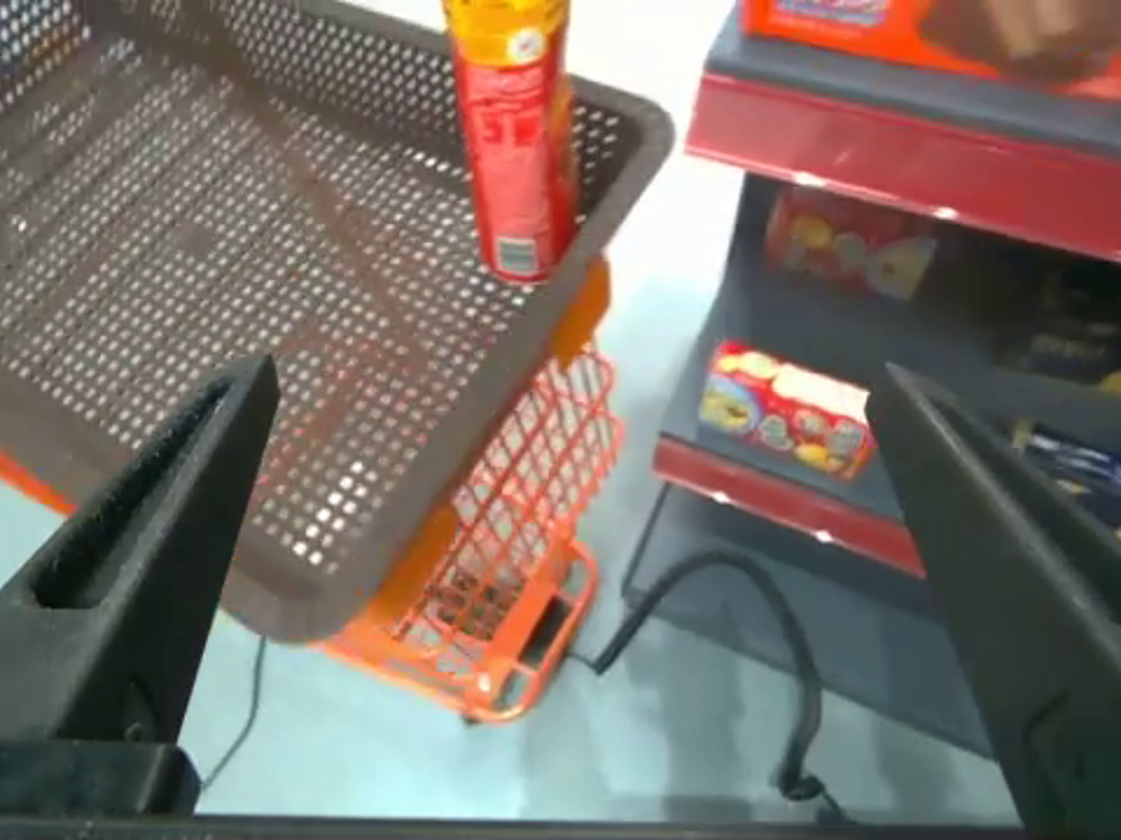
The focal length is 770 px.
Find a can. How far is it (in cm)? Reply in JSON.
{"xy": [507, 33], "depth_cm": 31.5}
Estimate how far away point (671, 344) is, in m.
1.239
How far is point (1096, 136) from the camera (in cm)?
31.6
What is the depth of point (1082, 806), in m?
0.078
